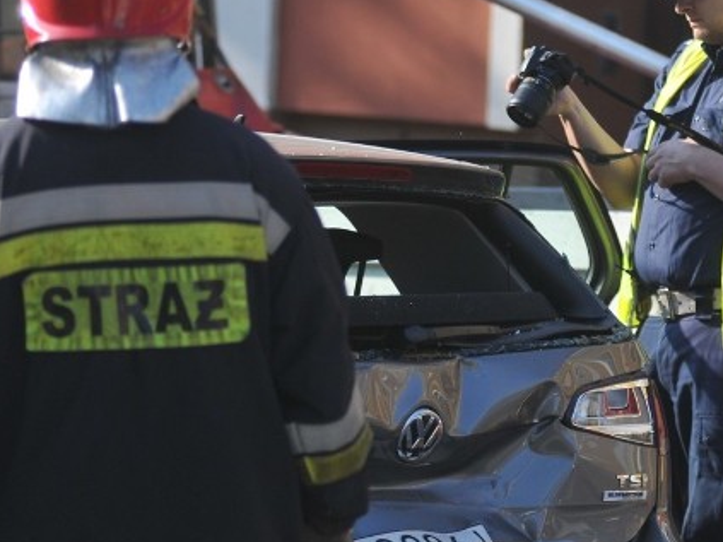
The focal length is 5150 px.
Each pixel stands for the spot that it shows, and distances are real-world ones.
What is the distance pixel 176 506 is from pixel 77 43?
25.7 inches

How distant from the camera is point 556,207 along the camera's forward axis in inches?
558

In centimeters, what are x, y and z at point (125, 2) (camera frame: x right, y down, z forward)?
(-32, -36, 701)

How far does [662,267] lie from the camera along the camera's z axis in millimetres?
11583

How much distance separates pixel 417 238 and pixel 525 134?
13.0 metres

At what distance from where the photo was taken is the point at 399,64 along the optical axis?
25170 mm

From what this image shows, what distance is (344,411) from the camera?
7.19 m

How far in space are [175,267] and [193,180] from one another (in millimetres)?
128

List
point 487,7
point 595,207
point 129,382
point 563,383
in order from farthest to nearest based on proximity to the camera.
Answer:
point 487,7
point 595,207
point 563,383
point 129,382

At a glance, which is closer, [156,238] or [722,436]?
[156,238]

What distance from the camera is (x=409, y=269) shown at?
36.0ft

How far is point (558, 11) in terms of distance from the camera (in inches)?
771

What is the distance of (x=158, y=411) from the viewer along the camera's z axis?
6919 mm

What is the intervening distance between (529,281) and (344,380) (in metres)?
3.51

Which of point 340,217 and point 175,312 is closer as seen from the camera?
point 175,312

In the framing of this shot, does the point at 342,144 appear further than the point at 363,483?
Yes

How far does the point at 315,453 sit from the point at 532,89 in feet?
14.8

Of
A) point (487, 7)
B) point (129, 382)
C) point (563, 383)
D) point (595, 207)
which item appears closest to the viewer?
point (129, 382)

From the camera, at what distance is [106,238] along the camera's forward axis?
6888 millimetres

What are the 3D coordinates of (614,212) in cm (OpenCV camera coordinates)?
(71, -16, 1441)

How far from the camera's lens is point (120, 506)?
22.7 feet

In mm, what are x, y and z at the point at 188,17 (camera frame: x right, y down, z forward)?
(-243, -356, 7261)

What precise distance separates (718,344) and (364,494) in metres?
4.05
